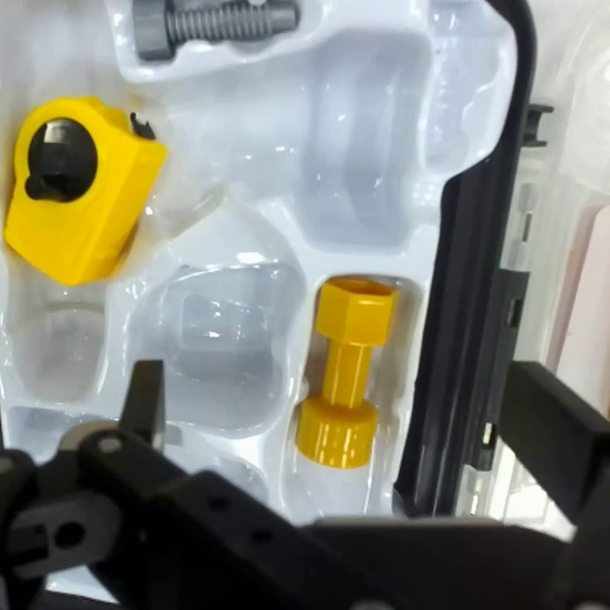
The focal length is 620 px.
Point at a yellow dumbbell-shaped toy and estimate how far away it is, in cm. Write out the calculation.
Pixel: (339, 418)
Edges: (330, 466), (360, 279)
Apparent span = √((360 − 330)² + (466 − 279)²) = 189 px
Real span ≈ 6.8 cm
Distance from the camera = focal length × real span ÷ apparent span = 620 × 6.8 ÷ 189 = 22.3 cm
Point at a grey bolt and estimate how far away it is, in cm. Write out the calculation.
Pixel: (162, 39)
Edges: (135, 30), (290, 30)
Apparent span = 290 − 135 = 155 px
Real span ≈ 4.8 cm
Distance from the camera = focal length × real span ÷ apparent span = 620 × 4.8 ÷ 155 = 19.2 cm
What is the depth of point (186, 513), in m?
0.09
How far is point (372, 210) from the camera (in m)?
0.23
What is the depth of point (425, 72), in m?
0.20
